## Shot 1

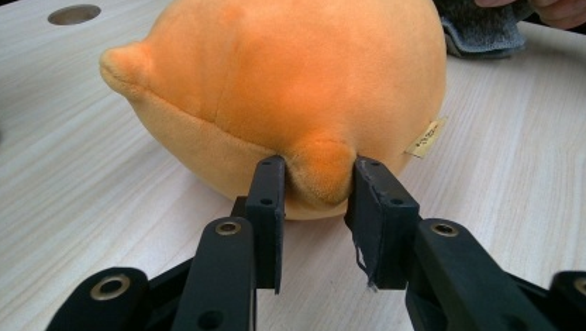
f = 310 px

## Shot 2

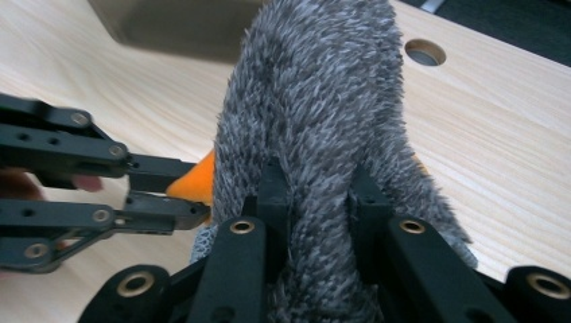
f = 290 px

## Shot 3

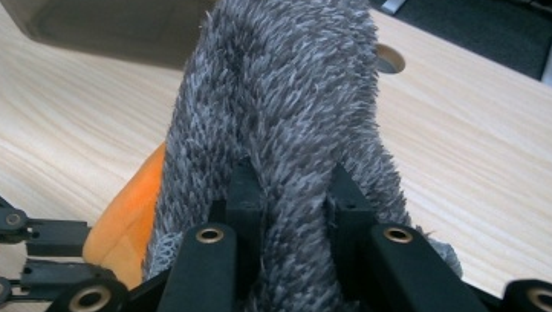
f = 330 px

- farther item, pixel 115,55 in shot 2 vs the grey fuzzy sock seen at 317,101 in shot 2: Pixel 115,55 in shot 2
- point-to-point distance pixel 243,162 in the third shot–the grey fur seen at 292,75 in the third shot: 27 millimetres
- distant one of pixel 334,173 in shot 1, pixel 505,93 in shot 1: Pixel 505,93 in shot 1
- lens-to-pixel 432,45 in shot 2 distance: 361 millimetres
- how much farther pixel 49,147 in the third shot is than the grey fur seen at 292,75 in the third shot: 152 millimetres
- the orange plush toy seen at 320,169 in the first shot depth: 89 millimetres
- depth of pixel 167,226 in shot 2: 135 millimetres
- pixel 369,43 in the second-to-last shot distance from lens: 81 millimetres
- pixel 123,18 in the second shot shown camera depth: 286 millimetres
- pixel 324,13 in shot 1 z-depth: 89 millimetres
